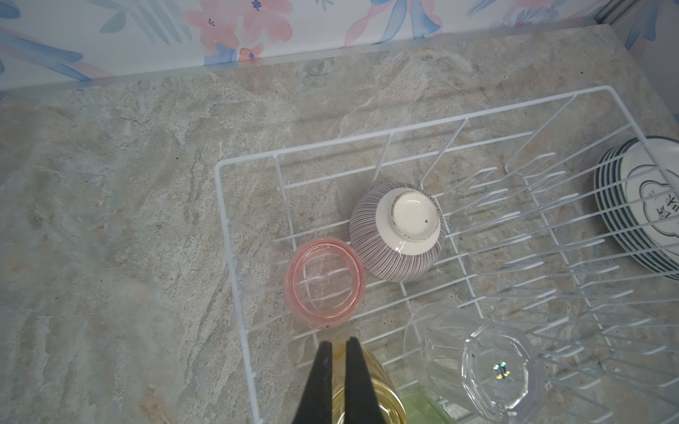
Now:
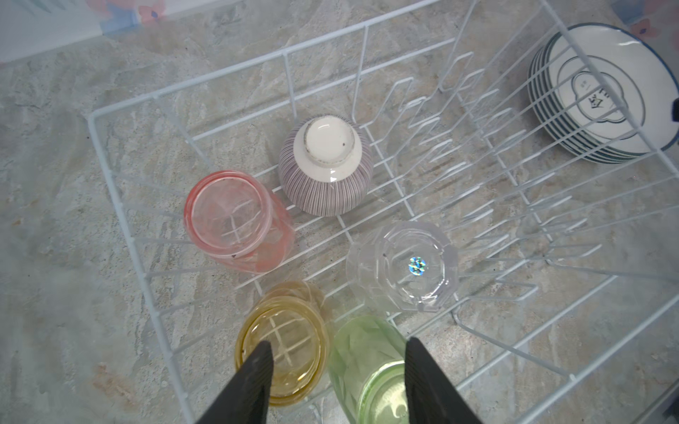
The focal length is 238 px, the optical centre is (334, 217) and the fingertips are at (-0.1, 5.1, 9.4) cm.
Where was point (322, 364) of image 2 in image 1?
out of view
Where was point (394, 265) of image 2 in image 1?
[477, 365]
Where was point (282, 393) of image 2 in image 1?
out of view
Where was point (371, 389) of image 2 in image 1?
out of view
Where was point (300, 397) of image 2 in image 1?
out of view
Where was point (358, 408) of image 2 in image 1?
out of view
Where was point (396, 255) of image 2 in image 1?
[480, 355]
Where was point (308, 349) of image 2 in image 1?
out of view
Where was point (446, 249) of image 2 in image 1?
[532, 360]
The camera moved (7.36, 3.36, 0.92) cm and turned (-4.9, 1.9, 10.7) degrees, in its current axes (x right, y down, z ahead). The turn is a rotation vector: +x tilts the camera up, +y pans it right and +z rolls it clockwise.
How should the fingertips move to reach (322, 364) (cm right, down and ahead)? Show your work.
In image 1: out of view, so can't triangulate
Estimated depth ~ 16.1 cm
Right of the camera ~ -0.8 cm
Down from the camera ~ 9.3 cm
Offset = (right, down, depth) - fingertips = (-0.8, 9.3, 16.1) - (-0.1, 5.1, 9.4) = (-0.7, 4.2, 6.7) cm
Between the fingers? no
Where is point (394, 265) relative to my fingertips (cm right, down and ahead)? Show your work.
In image 1: (477, 365)
Lens distortion: small
Corrected for the turn = (477, 365) rotated by (4.9, -1.9, -10.7) degrees = (482, 310)
Disparity in x = 482 - 394 = 88 px
Pixels from centre = 482 - 334 = 148 px
Depth = (focal length * move right - pixels from centre * move ahead) / disparity = (238 * 7.36 - 148 * 0.92) / 88 = (1751.68 - 136.16) / 88 = 1615.52 / 88 = 18.4 cm
Right of the camera ~ 4.6 cm
Down from the camera ~ 3.5 cm
Offset = (right, down, depth) - fingertips = (4.6, 3.5, 18.4) - (-0.1, 5.1, 9.4) = (4.7, -1.6, 9.0) cm
Between the fingers? no
